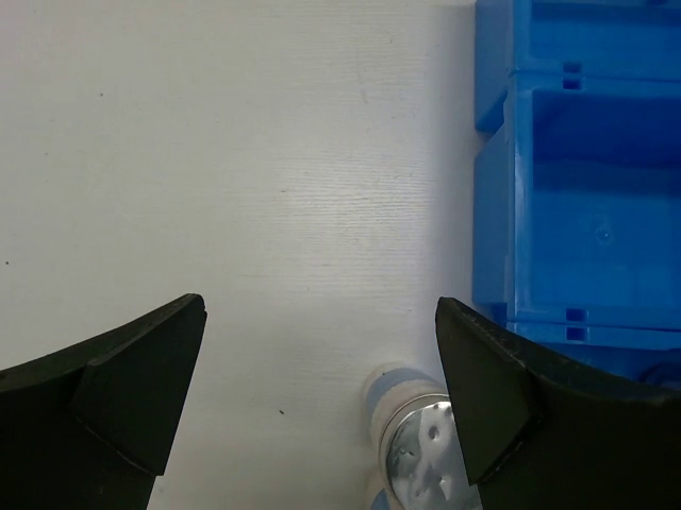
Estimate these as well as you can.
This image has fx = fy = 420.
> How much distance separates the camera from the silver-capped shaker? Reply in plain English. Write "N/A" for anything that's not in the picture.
Estimated at 7.4 inches.
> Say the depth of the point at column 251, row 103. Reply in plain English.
It's about 14.5 inches away.
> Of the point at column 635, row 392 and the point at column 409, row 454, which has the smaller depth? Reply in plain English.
The point at column 635, row 392, I think.
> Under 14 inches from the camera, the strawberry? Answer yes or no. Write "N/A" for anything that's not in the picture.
N/A
